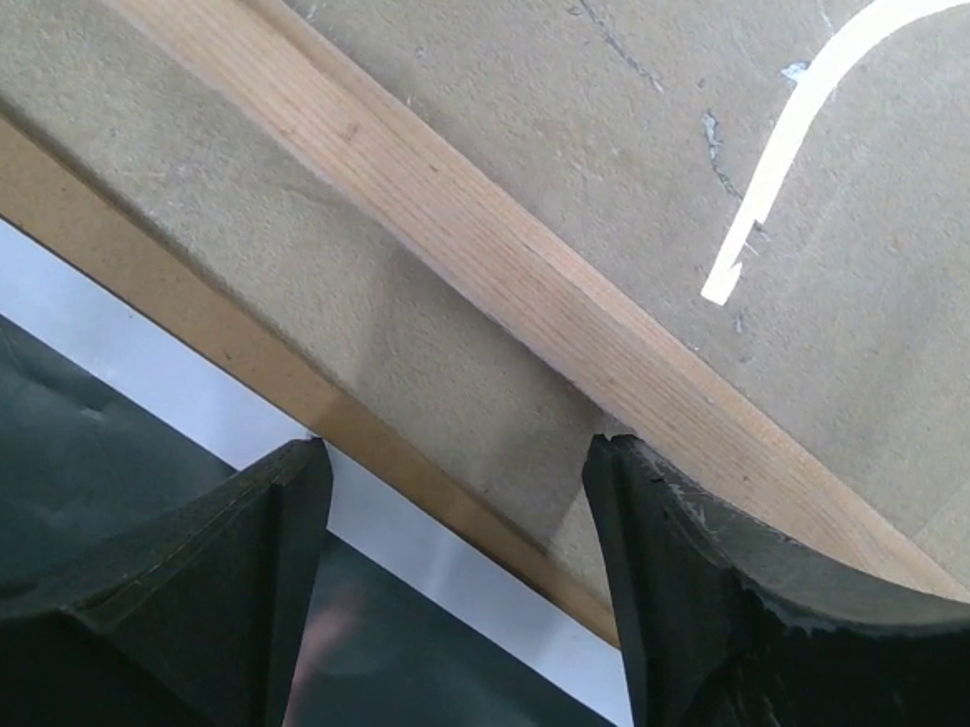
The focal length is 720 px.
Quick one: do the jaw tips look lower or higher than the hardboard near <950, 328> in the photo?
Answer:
lower
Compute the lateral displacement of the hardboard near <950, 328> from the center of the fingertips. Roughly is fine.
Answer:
right: 11 centimeters
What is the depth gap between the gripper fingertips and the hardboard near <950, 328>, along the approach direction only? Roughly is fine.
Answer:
3 centimeters
